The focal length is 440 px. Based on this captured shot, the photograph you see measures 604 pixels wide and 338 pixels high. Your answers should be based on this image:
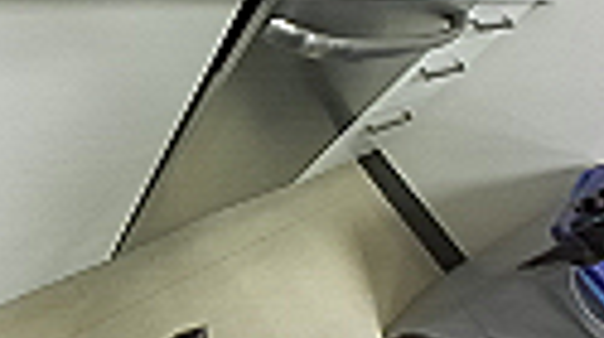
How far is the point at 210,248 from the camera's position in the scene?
3.989 feet

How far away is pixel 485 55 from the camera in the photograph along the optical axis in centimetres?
142.9

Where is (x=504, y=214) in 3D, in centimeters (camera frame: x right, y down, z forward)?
(67.8, 15.4, 154.2)

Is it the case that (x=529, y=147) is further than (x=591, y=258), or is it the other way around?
(x=529, y=147)

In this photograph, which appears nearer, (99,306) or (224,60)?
(224,60)

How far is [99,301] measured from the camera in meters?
0.98

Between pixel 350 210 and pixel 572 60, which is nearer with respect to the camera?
pixel 572 60

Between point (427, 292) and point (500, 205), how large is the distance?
386mm

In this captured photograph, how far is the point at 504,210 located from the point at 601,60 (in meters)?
0.53

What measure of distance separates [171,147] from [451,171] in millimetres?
1165

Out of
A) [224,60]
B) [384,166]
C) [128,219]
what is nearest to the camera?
[224,60]

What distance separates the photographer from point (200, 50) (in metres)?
0.50

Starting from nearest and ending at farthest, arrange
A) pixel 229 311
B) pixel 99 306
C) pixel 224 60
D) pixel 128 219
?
1. pixel 224 60
2. pixel 128 219
3. pixel 99 306
4. pixel 229 311

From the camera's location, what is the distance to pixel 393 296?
1.50m

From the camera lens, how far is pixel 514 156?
4.826ft

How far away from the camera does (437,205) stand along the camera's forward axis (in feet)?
5.48

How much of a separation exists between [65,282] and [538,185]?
54.74 inches

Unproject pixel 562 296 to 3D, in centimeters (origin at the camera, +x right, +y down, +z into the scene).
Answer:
(51.3, 25.3, 92.0)

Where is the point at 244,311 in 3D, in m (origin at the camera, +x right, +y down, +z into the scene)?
(-0.157, 0.380, 1.167)

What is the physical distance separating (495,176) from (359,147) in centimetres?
45.2

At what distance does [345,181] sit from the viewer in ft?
5.62

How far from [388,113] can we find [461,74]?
1.051 feet

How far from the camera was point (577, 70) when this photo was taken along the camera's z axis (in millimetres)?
1306
